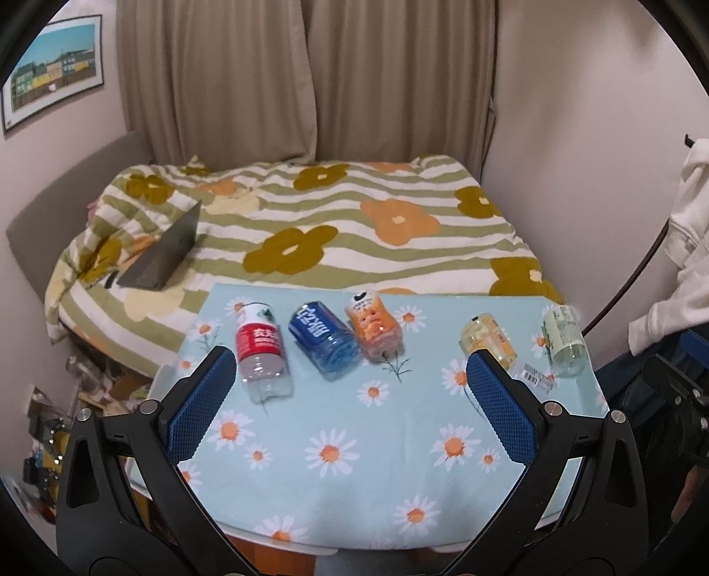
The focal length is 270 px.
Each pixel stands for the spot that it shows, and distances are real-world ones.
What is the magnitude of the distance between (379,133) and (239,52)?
931mm

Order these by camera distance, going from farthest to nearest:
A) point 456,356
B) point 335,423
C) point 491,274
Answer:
point 491,274
point 456,356
point 335,423

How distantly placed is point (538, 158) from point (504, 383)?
120.5 centimetres

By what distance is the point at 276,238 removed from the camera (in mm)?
922

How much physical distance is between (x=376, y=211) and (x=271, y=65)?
0.974 meters

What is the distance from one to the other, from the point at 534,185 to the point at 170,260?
56.42 inches

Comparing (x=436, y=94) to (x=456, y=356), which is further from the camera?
(x=436, y=94)

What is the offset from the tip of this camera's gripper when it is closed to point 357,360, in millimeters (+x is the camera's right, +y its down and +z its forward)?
(7, 93, 249)

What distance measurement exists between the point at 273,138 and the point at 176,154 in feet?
2.287

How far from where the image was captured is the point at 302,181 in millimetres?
1239

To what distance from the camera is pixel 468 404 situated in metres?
0.319

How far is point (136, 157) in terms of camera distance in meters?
1.204

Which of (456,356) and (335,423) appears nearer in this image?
(335,423)

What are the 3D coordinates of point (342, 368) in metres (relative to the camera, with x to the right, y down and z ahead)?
(-0.014, 0.137, 0.369)

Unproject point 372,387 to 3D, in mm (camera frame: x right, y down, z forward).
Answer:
(27, 157, 347)

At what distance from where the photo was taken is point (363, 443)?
28.8 centimetres

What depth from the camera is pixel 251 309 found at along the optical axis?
0.370 meters

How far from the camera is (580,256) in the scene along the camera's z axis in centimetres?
70.1

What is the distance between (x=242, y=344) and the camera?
1.088 ft

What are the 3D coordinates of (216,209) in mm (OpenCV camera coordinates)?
(-570, -257, 1017)

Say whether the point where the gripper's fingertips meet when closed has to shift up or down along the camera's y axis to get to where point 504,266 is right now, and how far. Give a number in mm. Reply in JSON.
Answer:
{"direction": "up", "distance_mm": 46}

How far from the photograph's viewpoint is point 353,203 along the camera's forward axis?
99.2cm

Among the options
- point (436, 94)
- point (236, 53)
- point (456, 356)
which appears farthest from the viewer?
point (436, 94)

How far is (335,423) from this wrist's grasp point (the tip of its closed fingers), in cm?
24.0

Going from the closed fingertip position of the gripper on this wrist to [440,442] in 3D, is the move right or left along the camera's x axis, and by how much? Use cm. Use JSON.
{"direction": "right", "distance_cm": 11.0}

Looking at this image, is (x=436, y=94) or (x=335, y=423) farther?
(x=436, y=94)

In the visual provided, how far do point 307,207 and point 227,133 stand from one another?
853 millimetres
